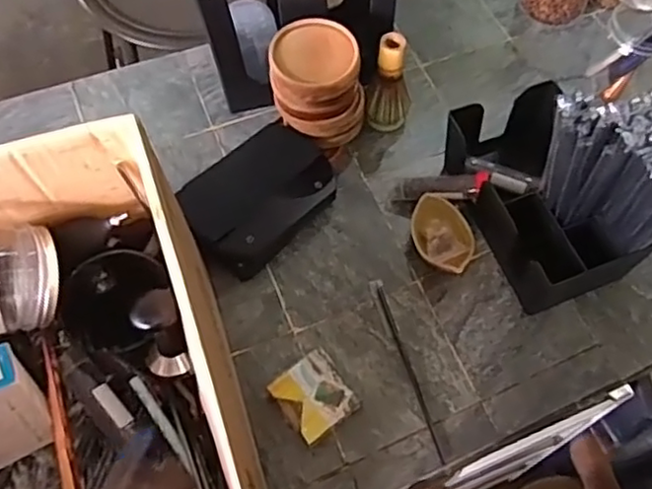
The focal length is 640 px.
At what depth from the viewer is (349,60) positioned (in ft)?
2.289

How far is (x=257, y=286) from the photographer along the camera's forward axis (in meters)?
0.739

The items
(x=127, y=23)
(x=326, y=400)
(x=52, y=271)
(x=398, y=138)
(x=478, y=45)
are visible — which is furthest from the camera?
(x=127, y=23)

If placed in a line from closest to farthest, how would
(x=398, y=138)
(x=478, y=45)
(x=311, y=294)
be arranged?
(x=311, y=294) → (x=398, y=138) → (x=478, y=45)

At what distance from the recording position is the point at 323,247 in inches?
29.74

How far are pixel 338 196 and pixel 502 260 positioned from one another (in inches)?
8.45

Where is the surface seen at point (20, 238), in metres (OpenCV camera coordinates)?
(-0.255, -0.007, 0.575)

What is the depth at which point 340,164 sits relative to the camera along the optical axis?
2.673ft

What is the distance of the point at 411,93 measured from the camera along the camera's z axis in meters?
0.864

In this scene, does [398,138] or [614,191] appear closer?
[614,191]

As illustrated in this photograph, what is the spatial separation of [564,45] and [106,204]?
0.675 m

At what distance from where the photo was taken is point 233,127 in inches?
33.39

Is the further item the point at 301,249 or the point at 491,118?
the point at 491,118

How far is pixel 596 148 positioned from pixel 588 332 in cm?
23.6

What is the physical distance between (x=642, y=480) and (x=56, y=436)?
4.728 ft

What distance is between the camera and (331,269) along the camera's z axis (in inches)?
29.17

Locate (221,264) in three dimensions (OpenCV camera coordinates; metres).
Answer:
(-0.113, 0.021, 0.732)

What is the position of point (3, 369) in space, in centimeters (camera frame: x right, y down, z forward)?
(-25.2, 9.7, 55.0)

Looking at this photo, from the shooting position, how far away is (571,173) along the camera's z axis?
590mm

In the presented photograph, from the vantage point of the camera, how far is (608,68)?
2.681 feet

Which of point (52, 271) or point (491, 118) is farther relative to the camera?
point (491, 118)

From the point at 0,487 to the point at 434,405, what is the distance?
0.404 m

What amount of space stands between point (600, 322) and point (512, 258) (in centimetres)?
13.3
